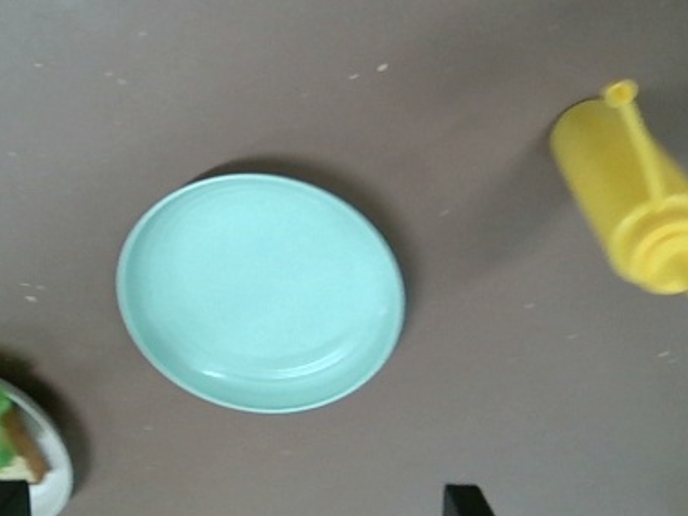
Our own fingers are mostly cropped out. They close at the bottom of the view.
What two moves in the plane normal to the approach direction would put the TCP in line with the yellow squeeze bottle? No need to be exact. Answer in a sentence.
To line the gripper up with the yellow squeeze bottle, it should move 17 centimeters to the right and 5 centimeters up.
Camera distance of the mint-green plate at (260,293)? No need to be exact. Answer in a sentence.
Seen from the camera, the mint-green plate lies at a depth of 52 centimeters.
How far forward of the tool tip is the yellow squeeze bottle, along the tool axis? No need to be exact. Answer in a sentence.
The fingertips would draw even with the yellow squeeze bottle after a forward move of 15 centimeters.
